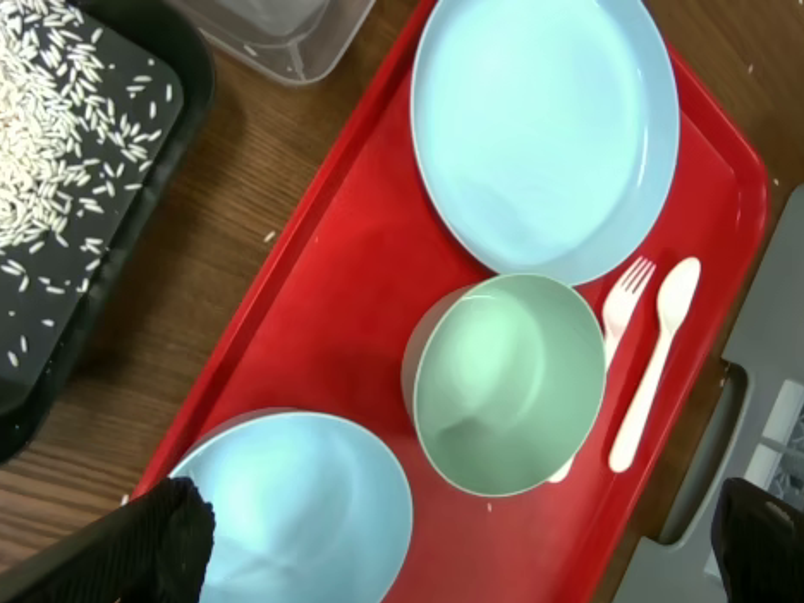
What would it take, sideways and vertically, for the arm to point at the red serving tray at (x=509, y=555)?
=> Right 3.0 cm / down 23.3 cm
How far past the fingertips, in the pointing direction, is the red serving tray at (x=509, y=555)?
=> 18.6 cm
